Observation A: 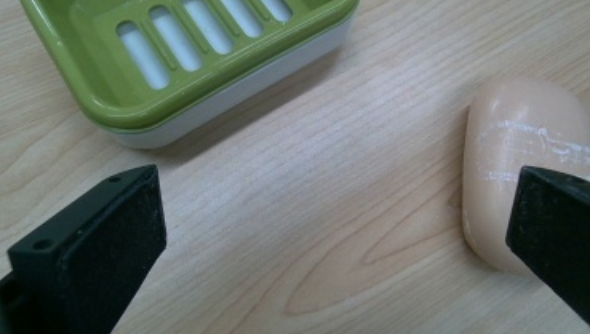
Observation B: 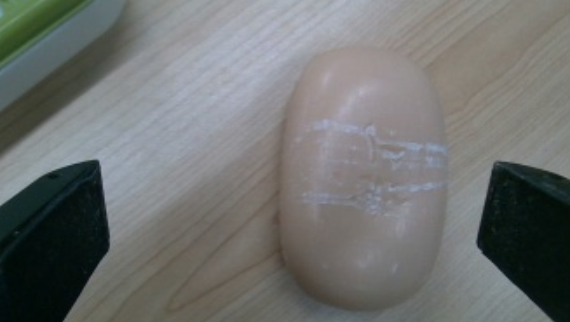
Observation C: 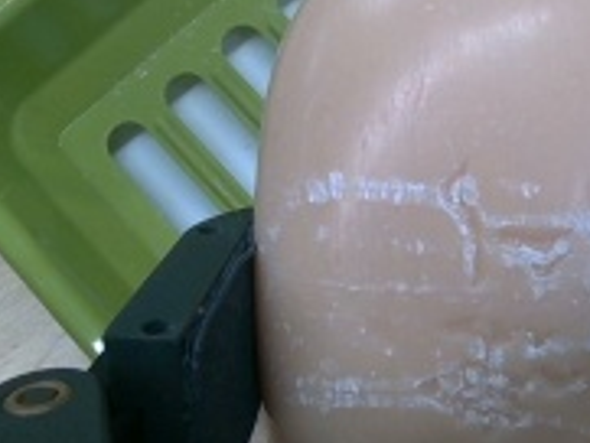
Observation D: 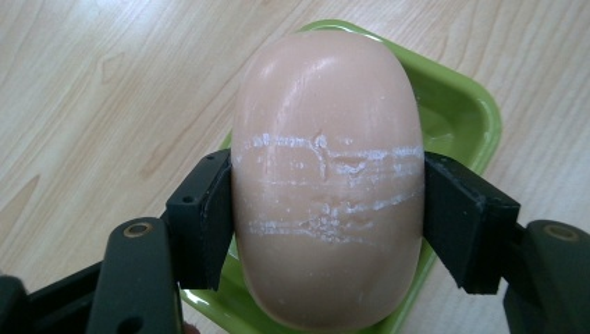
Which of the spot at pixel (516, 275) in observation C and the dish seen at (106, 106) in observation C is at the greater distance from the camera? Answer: dish seen at (106, 106) in observation C
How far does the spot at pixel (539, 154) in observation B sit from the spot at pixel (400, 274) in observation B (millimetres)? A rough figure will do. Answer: 90
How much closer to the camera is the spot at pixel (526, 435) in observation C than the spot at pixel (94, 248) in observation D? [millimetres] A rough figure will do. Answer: 90
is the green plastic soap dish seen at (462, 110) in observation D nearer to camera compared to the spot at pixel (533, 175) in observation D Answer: Yep.
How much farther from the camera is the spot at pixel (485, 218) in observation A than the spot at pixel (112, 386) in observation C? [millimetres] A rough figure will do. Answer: 70
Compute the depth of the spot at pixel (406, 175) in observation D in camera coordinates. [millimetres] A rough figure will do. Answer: 78
